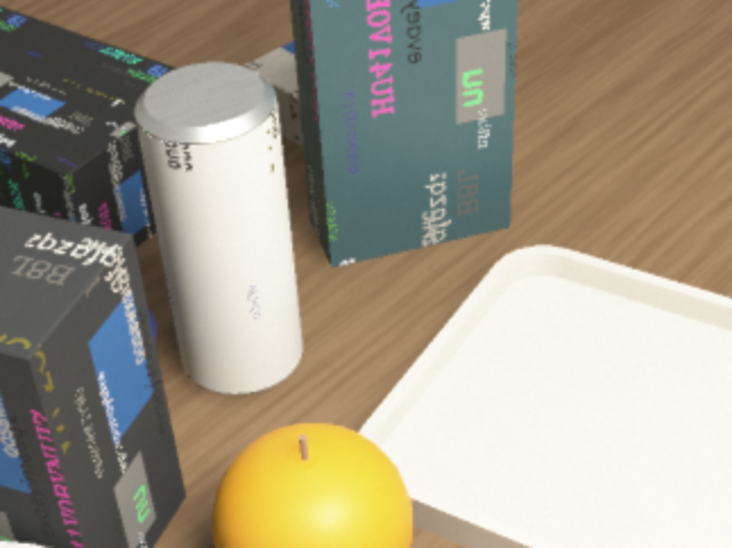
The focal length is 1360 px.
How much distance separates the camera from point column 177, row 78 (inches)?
20.4
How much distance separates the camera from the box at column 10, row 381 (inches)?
16.3
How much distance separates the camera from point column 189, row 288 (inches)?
21.2
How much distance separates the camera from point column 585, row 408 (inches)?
21.9
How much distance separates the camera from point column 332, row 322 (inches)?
24.0
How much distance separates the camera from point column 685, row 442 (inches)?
21.2
